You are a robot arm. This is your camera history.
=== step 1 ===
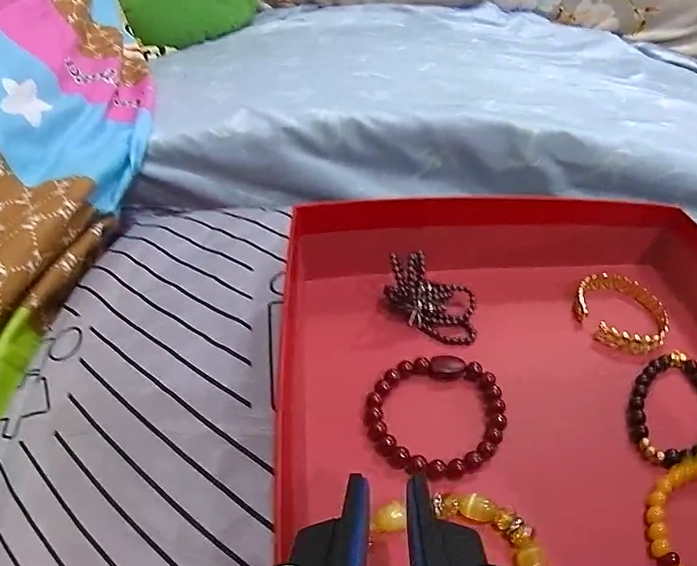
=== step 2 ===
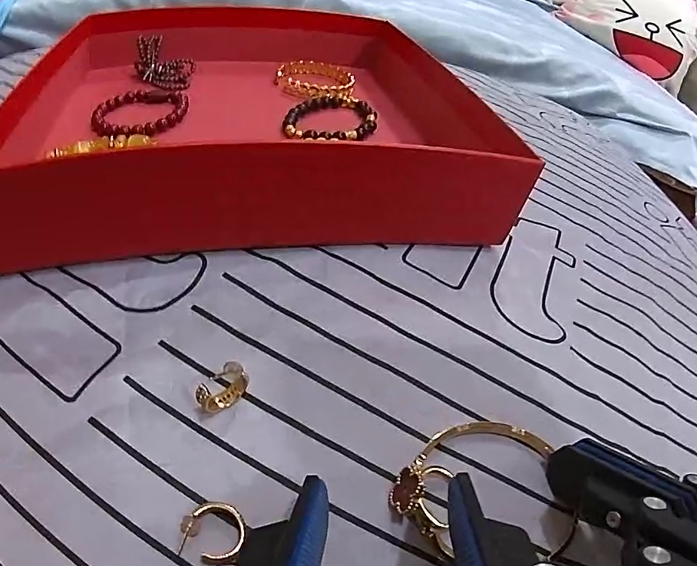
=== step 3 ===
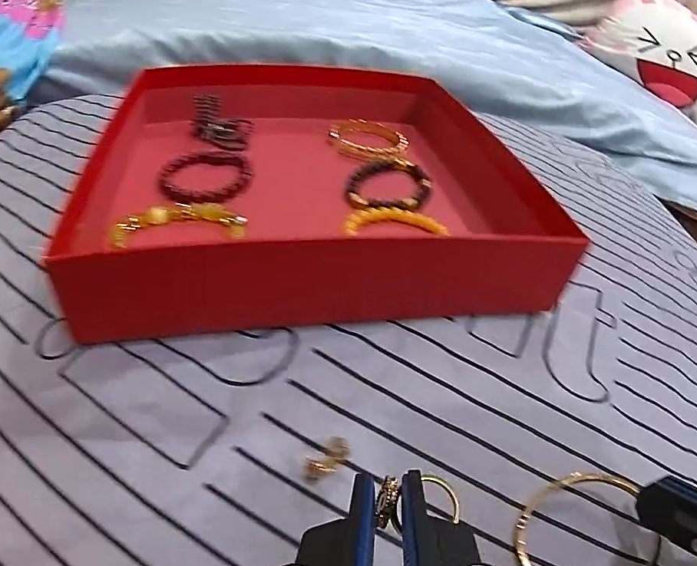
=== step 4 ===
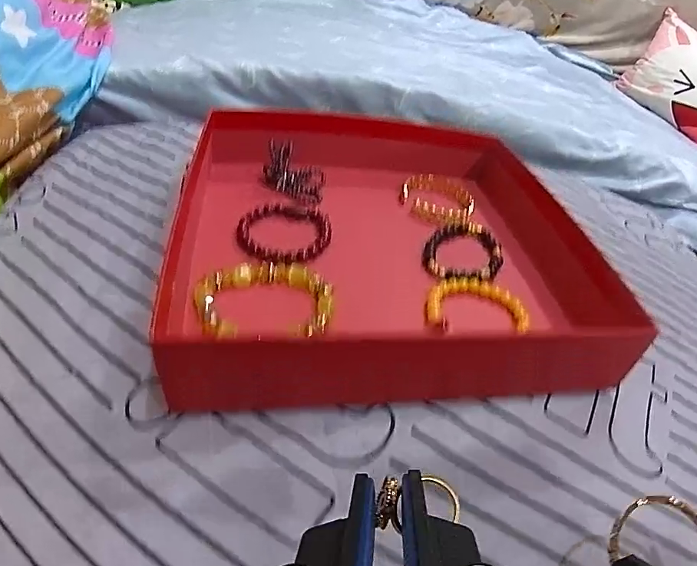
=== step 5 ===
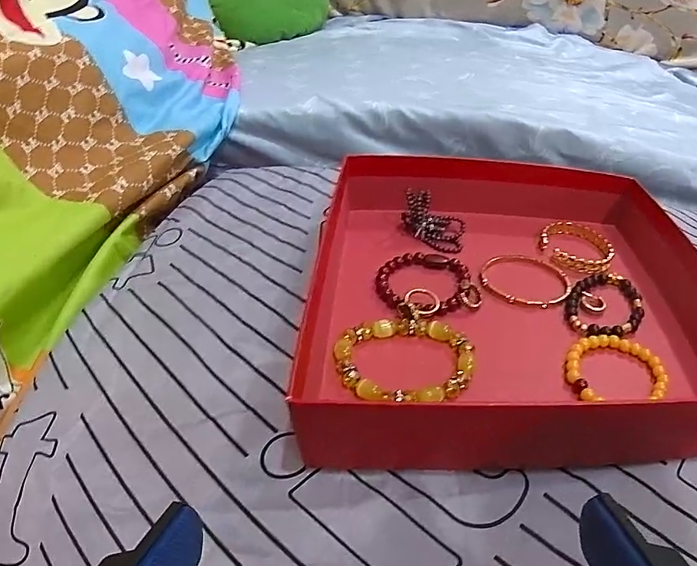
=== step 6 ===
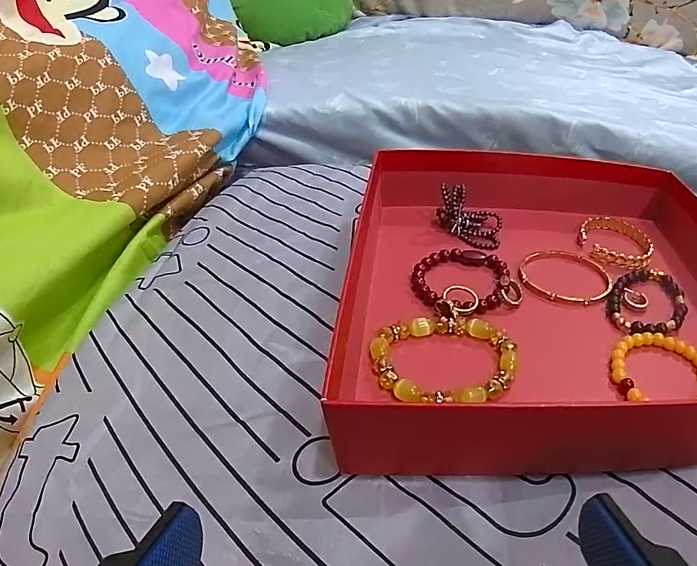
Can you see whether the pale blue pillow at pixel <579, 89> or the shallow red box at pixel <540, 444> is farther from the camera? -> the pale blue pillow
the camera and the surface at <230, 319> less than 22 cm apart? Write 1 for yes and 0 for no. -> 0
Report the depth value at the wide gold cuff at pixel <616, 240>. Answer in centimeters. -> 31.3 cm
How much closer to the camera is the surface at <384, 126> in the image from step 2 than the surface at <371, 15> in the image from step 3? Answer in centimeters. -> 36.9 cm
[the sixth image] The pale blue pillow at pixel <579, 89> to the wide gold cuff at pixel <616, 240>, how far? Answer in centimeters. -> 37.8 cm
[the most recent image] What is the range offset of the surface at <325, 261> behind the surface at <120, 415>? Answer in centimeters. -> 9.4 cm
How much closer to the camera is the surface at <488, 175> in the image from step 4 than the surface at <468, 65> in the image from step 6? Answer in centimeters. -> 27.0 cm
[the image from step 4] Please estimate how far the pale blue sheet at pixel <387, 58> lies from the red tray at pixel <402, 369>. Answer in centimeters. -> 54.3 cm
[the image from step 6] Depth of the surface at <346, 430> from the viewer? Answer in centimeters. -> 16.5 cm
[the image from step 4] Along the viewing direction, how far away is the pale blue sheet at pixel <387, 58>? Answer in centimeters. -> 60.4 cm
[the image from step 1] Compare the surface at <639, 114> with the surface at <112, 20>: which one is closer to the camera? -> the surface at <639, 114>
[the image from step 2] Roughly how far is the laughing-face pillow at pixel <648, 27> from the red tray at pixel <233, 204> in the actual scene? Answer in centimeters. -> 123.0 cm
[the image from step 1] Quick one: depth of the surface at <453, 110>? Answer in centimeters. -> 40.6 cm
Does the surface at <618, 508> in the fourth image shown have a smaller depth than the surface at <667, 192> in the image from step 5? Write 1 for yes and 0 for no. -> 1
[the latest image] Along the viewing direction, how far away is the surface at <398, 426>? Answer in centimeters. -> 15.9 cm
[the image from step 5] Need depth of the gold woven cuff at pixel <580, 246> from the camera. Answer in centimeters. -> 33.5 cm
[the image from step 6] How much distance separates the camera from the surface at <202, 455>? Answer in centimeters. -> 20.1 cm
